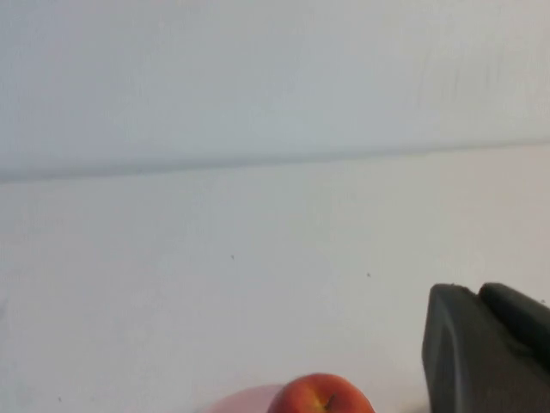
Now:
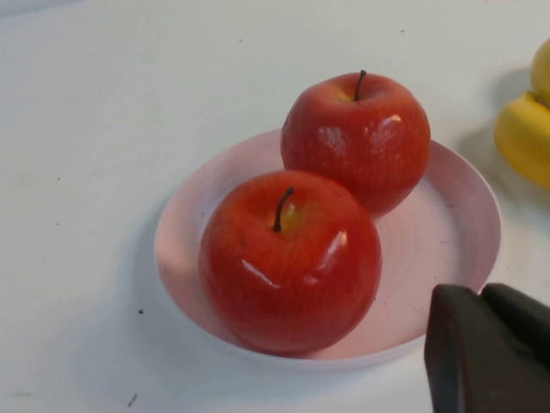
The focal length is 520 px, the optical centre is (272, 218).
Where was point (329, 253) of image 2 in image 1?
out of view
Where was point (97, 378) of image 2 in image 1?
out of view
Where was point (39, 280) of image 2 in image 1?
out of view
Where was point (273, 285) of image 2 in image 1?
out of view
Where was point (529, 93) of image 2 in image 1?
hidden
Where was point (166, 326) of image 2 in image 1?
out of view
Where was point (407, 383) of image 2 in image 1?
out of view
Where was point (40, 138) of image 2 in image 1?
[42, 342]
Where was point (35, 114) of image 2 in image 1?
[40, 311]
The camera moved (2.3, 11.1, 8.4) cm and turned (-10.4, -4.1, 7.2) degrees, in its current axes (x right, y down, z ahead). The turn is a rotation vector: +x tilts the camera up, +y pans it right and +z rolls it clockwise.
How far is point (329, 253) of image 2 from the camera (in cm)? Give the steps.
In image 1: out of view, so can't triangulate
Estimated depth ≈ 20.9 cm
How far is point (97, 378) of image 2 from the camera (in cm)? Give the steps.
In image 1: out of view, so can't triangulate
Estimated depth ≈ 25.7 cm
